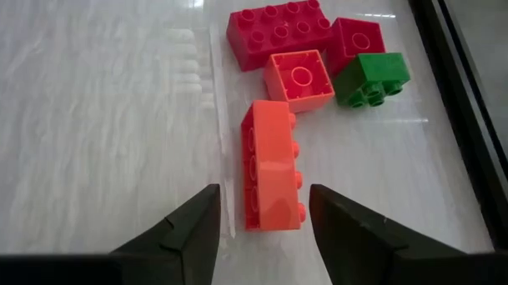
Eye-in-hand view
TCP aim correction toward the smaller orange block at (x=302, y=79) (cm; count right and up as positive) = [+2.8, +3.8]
alignment offset from the tool axis to the dark frame rail at (x=463, y=92) (cm; count right and up as positive) = [+16.0, +2.5]
side shift to align with the green block at (x=373, y=79) (cm; count right as positive) = +7.0
fingertip plane to the dark frame rail at (x=463, y=92) (cm) = 11.4
the long orange block at (x=271, y=170) lateral offset from the gripper axis (cm; count right as positive) = +0.5
